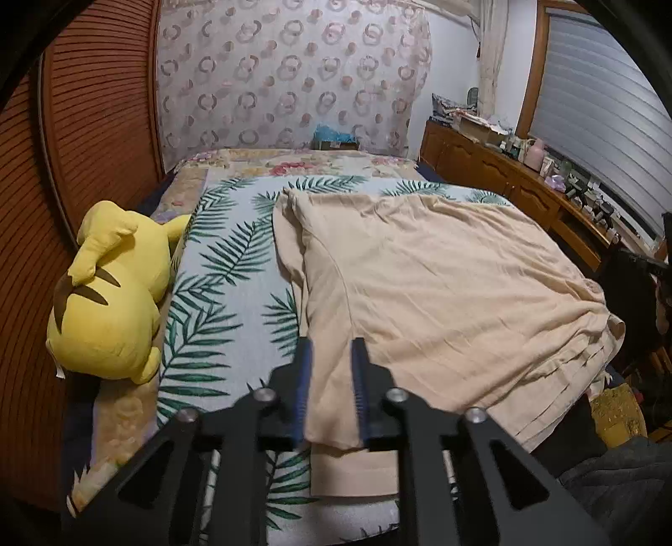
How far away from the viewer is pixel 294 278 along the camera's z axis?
0.246 meters

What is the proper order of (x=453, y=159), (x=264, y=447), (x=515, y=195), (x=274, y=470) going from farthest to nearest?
(x=453, y=159)
(x=515, y=195)
(x=274, y=470)
(x=264, y=447)

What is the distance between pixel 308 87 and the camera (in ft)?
5.383

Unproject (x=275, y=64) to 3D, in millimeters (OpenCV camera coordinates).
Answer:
(-445, -1645, 1431)

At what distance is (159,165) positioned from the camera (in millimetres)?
961

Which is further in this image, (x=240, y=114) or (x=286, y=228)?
(x=240, y=114)

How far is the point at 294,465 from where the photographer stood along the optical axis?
132 mm

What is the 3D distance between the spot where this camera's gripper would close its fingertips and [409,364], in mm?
95

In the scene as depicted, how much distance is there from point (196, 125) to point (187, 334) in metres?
2.140

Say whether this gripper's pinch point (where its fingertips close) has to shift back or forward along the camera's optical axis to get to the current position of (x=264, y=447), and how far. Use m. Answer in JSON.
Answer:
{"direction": "back", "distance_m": 0.067}

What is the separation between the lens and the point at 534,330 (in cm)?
22.5

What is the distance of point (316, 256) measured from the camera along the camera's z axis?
26.2 cm

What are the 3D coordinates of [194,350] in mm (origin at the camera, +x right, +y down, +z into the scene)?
(-111, 57, 180)

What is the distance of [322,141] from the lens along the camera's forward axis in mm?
1848

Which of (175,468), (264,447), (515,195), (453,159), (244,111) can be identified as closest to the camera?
(175,468)

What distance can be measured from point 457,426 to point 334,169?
1.312 m

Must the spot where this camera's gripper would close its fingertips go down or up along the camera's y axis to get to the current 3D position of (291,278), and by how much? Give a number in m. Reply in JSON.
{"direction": "up", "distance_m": 0.035}

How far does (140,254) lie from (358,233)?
0.444 meters

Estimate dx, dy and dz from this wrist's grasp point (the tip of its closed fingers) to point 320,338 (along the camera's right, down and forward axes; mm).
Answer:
(-10, 13, 71)

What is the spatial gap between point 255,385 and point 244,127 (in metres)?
2.141

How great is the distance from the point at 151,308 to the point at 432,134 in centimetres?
248.2

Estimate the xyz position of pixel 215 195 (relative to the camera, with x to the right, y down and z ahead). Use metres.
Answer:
(-0.184, -0.130, 0.358)

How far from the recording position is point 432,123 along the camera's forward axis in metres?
1.965

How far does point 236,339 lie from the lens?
0.640ft

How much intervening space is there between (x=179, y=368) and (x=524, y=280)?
0.418 m

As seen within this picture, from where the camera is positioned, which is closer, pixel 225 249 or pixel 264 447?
pixel 264 447

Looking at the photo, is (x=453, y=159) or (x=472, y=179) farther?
(x=453, y=159)
